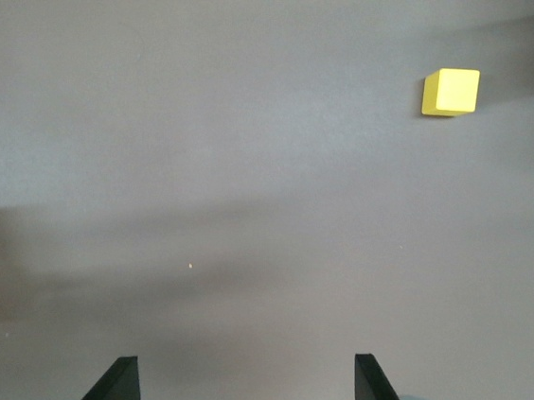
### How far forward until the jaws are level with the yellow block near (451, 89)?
approximately 30.8 cm

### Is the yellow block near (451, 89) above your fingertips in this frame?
yes

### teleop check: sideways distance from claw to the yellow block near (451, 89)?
right 23.6 cm

